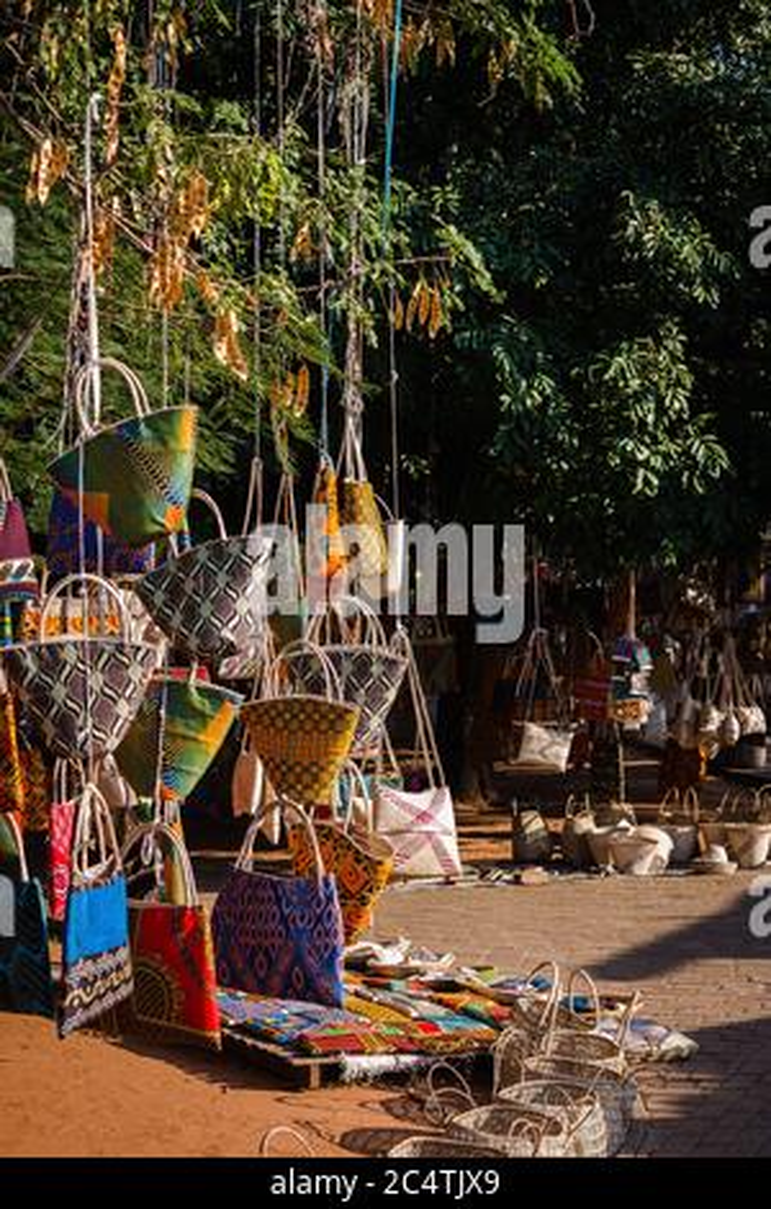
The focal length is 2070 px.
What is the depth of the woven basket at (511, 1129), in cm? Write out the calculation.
Opposite edges: (449, 1121), (576, 1149)
Real size ≈ 30.4 cm
Size in pixels = sqrt((576 - 449)^2 + (1149 - 1121)^2) = 130 px
Distance = focal length * real size / size in pixels = 2070 * 30.4 / 130 = 484.1 cm
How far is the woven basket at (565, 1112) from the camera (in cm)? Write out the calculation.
Opposite edges: (521, 1078), (606, 1154)
Real size ≈ 27.7 cm
Size in pixels = sqrt((606 - 521)^2 + (1154 - 1078)^2) = 114 px
Distance = focal length * real size / size in pixels = 2070 * 27.7 / 114 = 503.0 cm
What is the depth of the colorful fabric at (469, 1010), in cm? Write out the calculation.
Opposite edges: (439, 994), (509, 1020)
Real size ≈ 24.0 cm
Size in pixels = sqrt((509 - 439)^2 + (1020 - 994)^2) = 75 px
Distance = focal length * real size / size in pixels = 2070 * 24.0 / 75 = 662.4 cm
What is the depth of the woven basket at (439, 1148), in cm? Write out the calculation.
Opposite edges: (387, 1153), (504, 1154)
Real size ≈ 26.3 cm
Size in pixels = sqrt((504 - 387)^2 + (1154 - 1153)^2) = 117 px
Distance = focal length * real size / size in pixels = 2070 * 26.3 / 117 = 465.3 cm
